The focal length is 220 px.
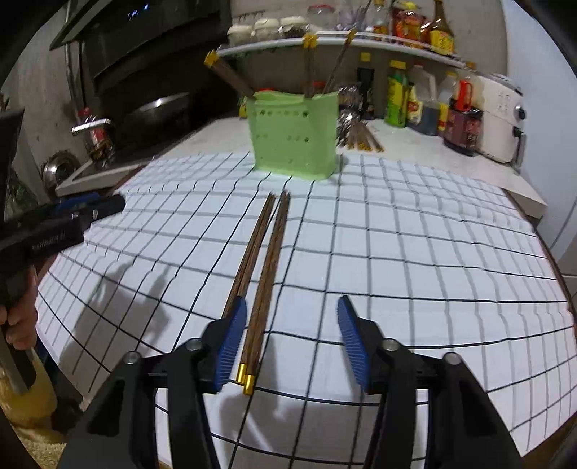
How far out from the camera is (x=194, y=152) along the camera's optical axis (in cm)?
51.0

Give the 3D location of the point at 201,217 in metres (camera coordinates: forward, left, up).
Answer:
(0.291, 0.125, 0.041)

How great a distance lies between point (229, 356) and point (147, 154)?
72.8cm

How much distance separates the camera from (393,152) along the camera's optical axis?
0.433m

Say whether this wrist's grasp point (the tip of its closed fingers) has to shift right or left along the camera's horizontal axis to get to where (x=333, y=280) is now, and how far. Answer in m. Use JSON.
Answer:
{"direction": "right", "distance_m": 0.039}

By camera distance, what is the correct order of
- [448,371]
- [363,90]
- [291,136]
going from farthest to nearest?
1. [363,90]
2. [291,136]
3. [448,371]

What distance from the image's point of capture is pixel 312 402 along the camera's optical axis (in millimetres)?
129

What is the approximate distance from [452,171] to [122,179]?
81.6 cm

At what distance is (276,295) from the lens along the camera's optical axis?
195mm

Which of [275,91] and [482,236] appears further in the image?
[275,91]

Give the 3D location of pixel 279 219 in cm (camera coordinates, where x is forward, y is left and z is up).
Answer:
(26.9, 1.4, 3.2)

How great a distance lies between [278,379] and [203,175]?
37.0 centimetres

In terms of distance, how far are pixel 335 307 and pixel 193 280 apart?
142mm

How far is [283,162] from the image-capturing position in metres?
0.346

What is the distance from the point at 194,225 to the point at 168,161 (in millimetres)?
339

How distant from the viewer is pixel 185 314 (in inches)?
7.28

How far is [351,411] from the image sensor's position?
0.121m

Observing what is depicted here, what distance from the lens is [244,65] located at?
2.033 feet

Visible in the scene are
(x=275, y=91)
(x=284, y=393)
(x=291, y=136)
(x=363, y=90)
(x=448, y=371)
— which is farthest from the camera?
(x=275, y=91)

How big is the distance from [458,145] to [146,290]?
76.1cm

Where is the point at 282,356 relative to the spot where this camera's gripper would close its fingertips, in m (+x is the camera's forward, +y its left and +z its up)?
(0.026, 0.008, -0.047)

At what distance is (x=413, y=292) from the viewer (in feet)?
0.606

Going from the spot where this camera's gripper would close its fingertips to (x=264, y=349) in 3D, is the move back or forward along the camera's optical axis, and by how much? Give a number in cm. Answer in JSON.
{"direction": "forward", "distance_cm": 3.1}

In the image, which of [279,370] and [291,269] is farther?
[291,269]

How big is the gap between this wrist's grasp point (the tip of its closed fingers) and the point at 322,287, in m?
0.075

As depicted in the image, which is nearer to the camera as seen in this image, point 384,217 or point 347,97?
point 384,217

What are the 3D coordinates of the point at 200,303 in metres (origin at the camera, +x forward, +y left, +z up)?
(0.193, 0.085, -0.054)
